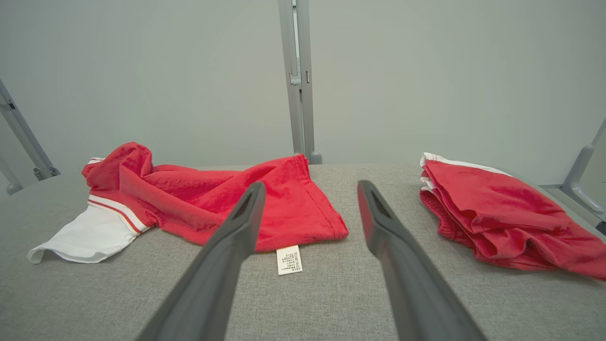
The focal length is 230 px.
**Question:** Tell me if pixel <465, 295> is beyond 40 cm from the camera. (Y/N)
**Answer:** N

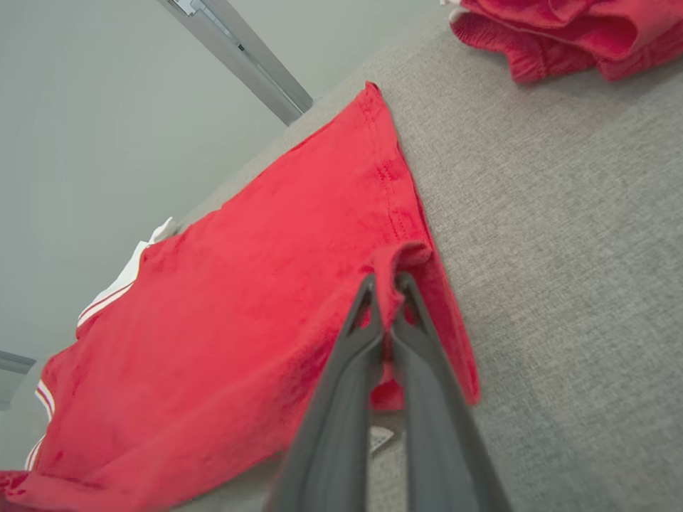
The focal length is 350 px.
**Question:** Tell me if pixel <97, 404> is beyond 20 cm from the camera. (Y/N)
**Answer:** Y

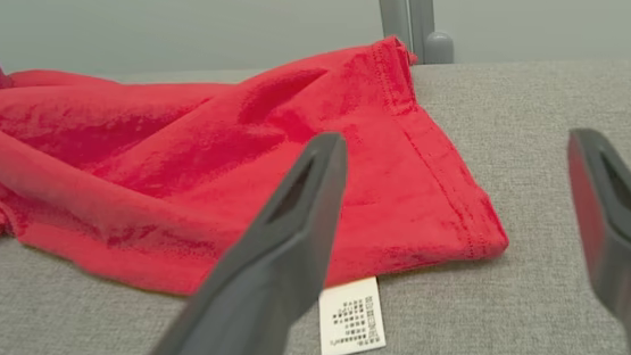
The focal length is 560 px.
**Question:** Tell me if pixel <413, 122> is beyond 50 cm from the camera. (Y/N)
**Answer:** N

